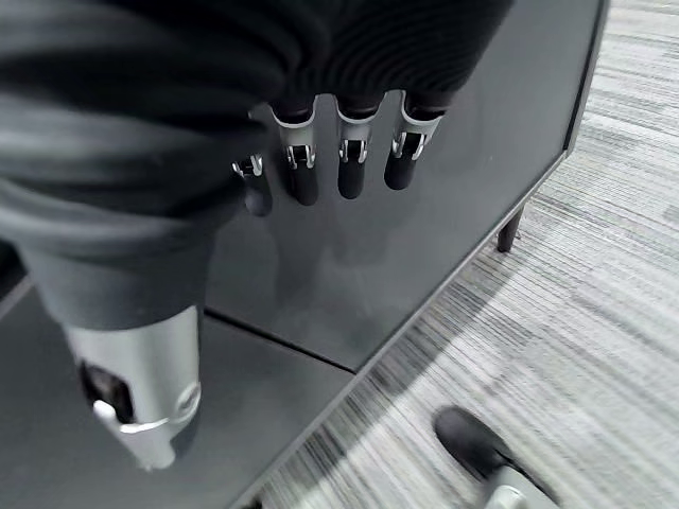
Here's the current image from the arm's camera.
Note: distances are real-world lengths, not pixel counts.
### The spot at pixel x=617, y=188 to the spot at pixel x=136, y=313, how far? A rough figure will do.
33 inches.

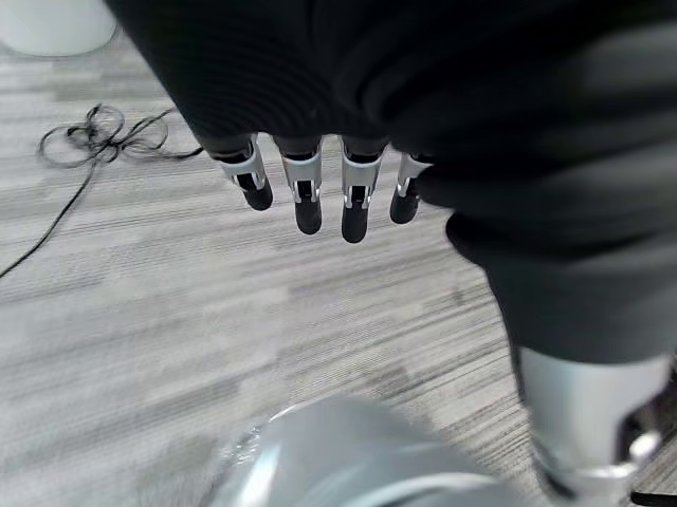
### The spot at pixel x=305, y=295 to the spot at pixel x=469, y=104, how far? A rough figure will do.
24 inches.

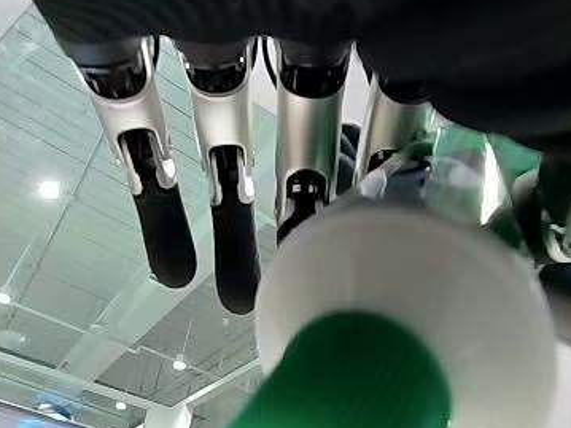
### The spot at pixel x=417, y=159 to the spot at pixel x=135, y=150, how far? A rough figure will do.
3 inches.

